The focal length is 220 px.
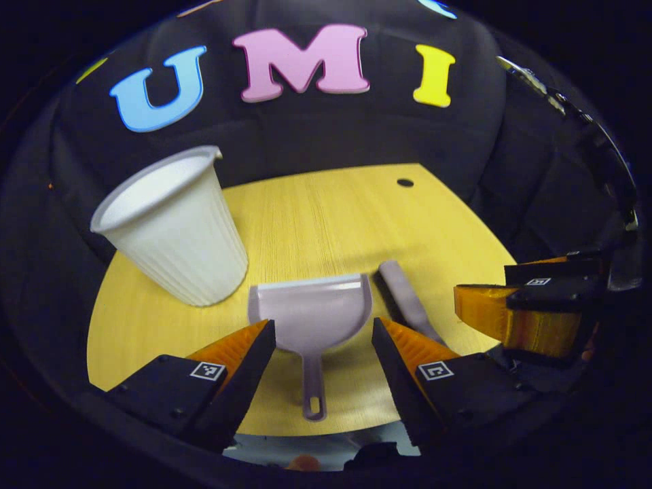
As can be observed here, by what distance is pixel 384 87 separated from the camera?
0.31 metres

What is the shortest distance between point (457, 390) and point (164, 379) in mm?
113

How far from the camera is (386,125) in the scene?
0.38 metres

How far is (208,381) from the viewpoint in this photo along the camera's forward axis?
0.192 ft

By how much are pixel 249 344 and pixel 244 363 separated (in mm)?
20

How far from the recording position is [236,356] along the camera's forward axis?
0.09 meters

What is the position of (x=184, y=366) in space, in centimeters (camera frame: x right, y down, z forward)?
(-6.0, 5.9, 6.4)

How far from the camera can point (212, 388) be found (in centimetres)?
5.5

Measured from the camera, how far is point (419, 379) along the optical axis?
6.6 centimetres

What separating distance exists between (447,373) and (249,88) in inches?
18.01

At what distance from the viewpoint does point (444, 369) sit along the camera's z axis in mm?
67

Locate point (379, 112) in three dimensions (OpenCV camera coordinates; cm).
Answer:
(11.0, -30.4, 35.5)

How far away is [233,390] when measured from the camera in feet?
0.20
